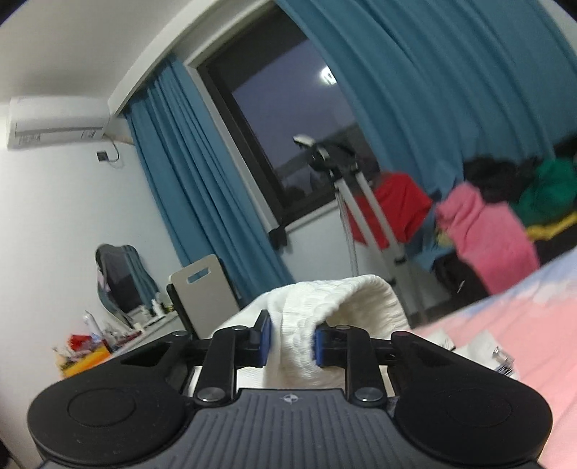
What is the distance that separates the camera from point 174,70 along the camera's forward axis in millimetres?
1565

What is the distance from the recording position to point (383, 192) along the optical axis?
1.04m

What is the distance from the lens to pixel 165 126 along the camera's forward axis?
5.670 feet

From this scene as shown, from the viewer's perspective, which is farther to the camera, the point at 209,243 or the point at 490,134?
the point at 209,243

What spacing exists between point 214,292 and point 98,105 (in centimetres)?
188.7

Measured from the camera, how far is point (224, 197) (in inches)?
67.16

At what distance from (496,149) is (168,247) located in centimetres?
224.9

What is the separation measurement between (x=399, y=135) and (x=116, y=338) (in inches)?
69.90

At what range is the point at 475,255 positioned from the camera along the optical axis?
2.689 ft

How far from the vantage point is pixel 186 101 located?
1.61 meters

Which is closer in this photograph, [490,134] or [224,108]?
[490,134]

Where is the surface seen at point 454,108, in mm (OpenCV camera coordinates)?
(851, -731, 1049)

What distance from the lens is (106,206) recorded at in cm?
154.8

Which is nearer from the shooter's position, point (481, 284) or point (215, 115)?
point (481, 284)

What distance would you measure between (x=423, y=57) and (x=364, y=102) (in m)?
0.45

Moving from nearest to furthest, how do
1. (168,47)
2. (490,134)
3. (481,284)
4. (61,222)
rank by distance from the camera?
(481,284), (490,134), (61,222), (168,47)

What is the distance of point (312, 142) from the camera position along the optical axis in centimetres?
96.5

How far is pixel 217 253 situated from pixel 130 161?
1.07 meters

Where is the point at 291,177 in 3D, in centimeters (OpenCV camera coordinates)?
(1.9, -47.8, 173.4)

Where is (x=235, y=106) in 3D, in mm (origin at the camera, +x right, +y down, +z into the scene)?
(-384, -1032, 1724)

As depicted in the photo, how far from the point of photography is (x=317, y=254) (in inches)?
64.87

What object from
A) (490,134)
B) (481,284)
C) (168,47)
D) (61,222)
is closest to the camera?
(481,284)

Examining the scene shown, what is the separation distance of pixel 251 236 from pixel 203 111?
92.9cm
